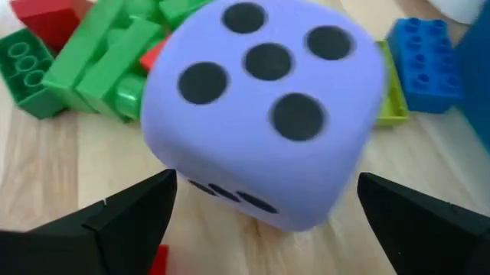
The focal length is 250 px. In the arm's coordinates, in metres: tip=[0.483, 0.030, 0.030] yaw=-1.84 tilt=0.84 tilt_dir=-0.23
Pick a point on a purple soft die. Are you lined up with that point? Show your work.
Purple soft die: at (259, 107)
Going straight down, the gripper lands at: (269, 180)
Error right in the image ≈ -0.004 m
Error up in the image ≈ 0.010 m
Image right, in the arm's axes = (cos(yaw), sin(yaw)) = (cos(-1.84), sin(-1.84)) = (-0.266, -0.964)
Image up, in the arm's axes = (-sin(yaw), cos(yaw)) = (0.964, -0.266)
Move = error right × image right + error up × image up = -0.004 × (-0.266, -0.964) + 0.010 × (0.964, -0.266) = (0.011, 0.001) m
Goal = tip + move = (0.483, 0.030) + (0.011, 0.001) = (0.494, 0.031) m
Distance to move = √(0.011² + 0.001²) = 0.011 m
Lined up (within 0.02 m)? 0.011 < 0.02, so yes
